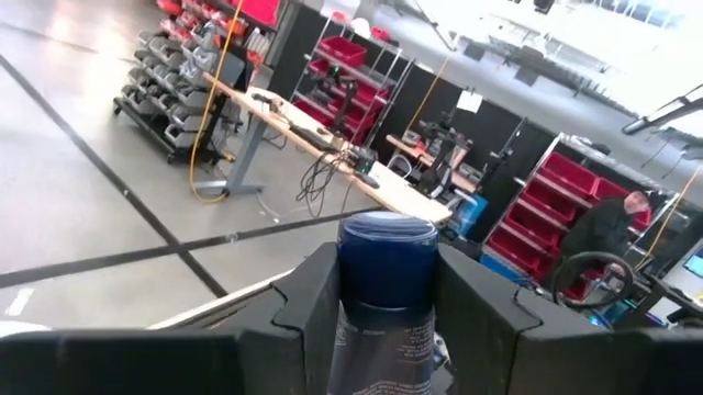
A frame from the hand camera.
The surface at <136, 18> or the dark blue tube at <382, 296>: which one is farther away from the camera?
The surface at <136, 18>.
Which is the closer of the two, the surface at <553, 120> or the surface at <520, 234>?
The surface at <520, 234>.
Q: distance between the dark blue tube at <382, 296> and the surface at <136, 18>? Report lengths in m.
7.05 m.
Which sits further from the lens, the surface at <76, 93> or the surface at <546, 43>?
The surface at <546, 43>.
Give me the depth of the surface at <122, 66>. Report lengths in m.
4.00 m.
